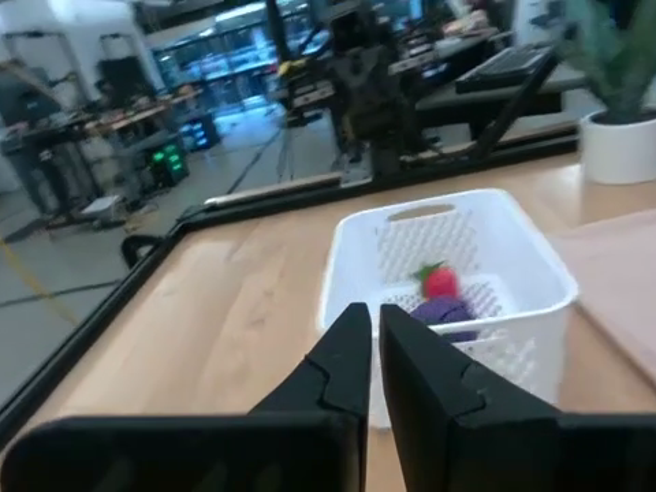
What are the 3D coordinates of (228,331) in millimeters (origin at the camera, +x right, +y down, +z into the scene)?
(-98, 85, 438)

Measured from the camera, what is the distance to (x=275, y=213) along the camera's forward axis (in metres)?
0.716

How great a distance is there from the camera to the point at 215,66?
13.827ft

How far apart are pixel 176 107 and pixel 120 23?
3.042 ft

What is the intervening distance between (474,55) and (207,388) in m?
1.103

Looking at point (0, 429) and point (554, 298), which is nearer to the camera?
point (554, 298)

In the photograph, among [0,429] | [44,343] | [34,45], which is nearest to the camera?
[0,429]

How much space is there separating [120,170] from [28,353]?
1.990m

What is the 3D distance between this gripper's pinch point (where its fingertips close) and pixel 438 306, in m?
0.212

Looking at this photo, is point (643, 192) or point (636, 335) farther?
point (643, 192)

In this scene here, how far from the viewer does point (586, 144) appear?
0.536 m

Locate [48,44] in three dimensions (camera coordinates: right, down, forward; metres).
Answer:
(-2.465, -1.778, 3.933)

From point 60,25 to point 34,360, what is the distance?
3444 mm

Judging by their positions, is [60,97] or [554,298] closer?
[554,298]

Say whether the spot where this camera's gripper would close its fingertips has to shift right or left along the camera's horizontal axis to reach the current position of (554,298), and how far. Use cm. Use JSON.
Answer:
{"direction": "right", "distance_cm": 12.5}

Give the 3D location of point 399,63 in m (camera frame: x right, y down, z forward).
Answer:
(0.086, -0.217, 0.525)

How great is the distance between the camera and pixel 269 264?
0.557m

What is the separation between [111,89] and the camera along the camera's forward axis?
3.896 metres

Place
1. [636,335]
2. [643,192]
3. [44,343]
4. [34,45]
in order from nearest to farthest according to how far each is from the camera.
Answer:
[636,335] < [643,192] < [44,343] < [34,45]

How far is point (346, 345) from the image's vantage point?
0.269 feet

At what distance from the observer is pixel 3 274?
10.788ft

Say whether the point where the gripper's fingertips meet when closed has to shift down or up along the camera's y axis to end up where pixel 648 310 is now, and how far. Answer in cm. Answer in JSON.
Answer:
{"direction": "down", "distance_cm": 2.7}

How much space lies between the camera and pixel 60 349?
0.462m

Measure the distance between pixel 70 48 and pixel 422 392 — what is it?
4.989 m

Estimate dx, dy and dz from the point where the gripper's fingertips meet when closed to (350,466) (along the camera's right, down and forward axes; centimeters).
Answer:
(-1.0, 0.0, -6.8)

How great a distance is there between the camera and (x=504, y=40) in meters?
1.182

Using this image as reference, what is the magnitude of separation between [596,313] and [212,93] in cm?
447.0
